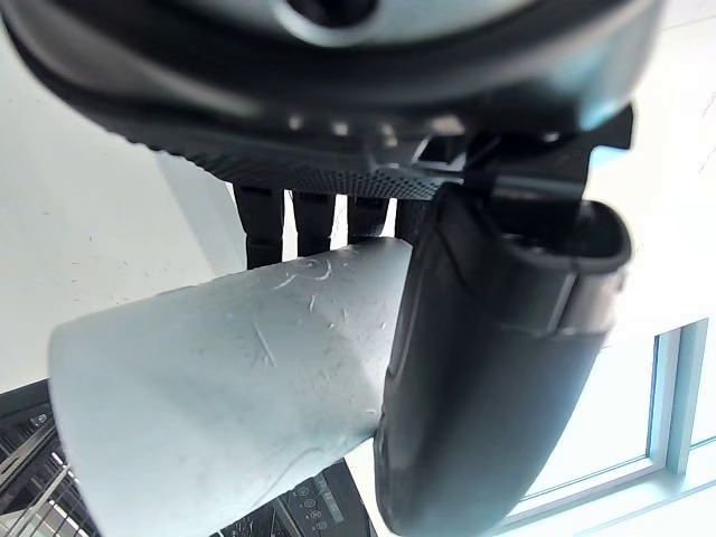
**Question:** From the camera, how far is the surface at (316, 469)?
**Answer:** Somewhere near 80 millimetres.

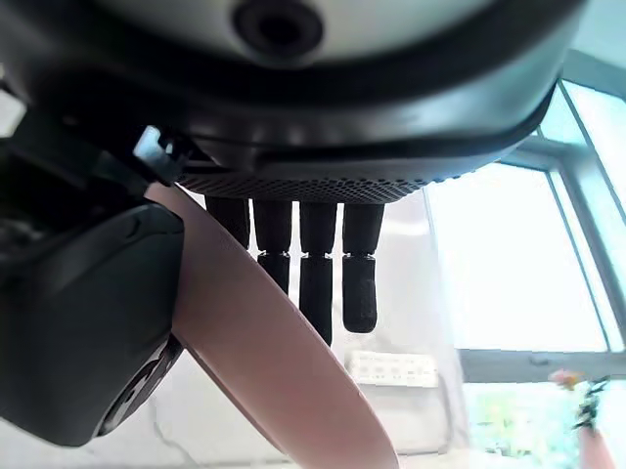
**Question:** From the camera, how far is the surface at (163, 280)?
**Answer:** Somewhere near 69 millimetres.

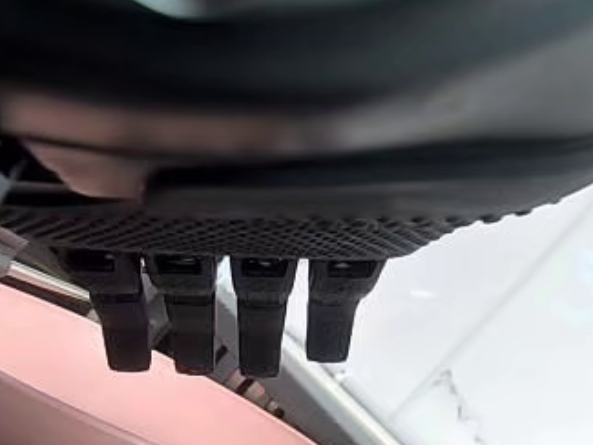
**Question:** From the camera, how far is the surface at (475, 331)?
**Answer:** Somewhere near 416 millimetres.

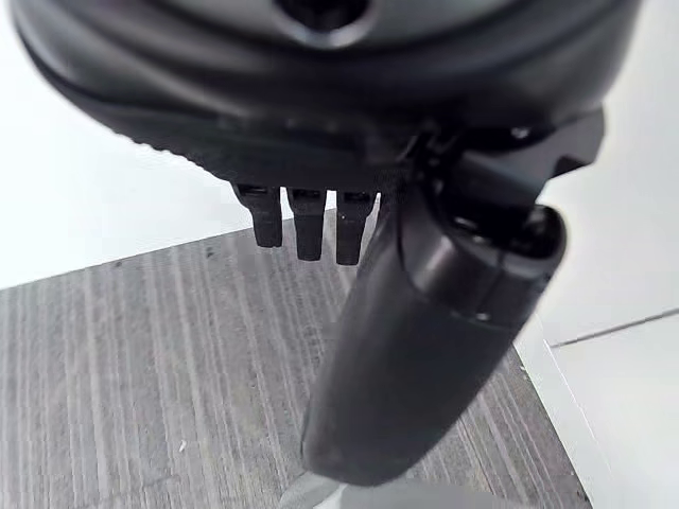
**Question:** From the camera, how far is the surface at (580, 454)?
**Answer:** Somewhere near 549 millimetres.

